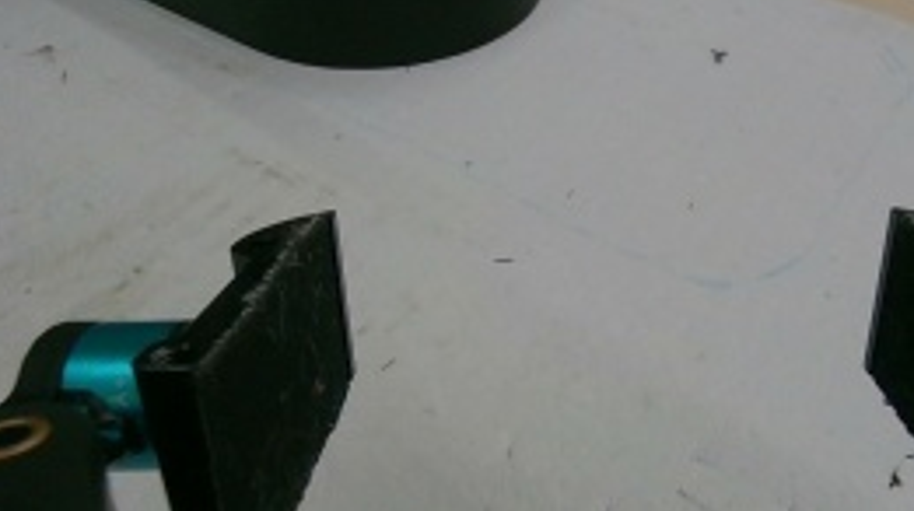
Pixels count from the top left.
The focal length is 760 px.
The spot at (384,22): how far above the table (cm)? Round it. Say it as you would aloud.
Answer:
two centimetres
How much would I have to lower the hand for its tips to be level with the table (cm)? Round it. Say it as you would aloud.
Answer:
eight centimetres
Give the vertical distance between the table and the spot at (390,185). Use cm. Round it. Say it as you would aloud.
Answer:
zero centimetres
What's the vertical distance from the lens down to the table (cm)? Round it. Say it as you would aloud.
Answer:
seventeen centimetres
